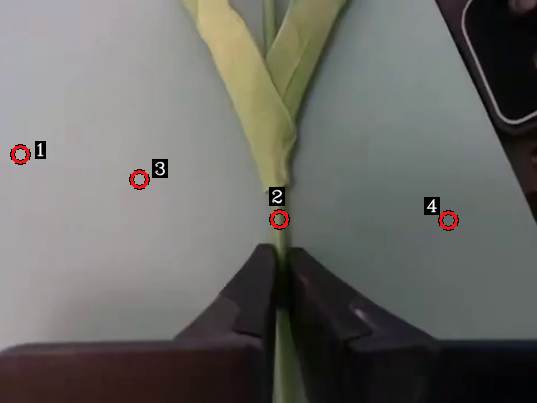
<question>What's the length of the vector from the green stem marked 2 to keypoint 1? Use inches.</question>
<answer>3.0</answer>
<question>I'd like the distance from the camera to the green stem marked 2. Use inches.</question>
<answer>3.9</answer>
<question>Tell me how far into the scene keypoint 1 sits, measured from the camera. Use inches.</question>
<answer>3.9</answer>
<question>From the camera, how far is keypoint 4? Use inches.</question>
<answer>3.7</answer>
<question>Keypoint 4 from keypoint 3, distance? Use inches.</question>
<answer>3.2</answer>
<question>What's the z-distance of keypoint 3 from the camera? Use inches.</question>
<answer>3.8</answer>
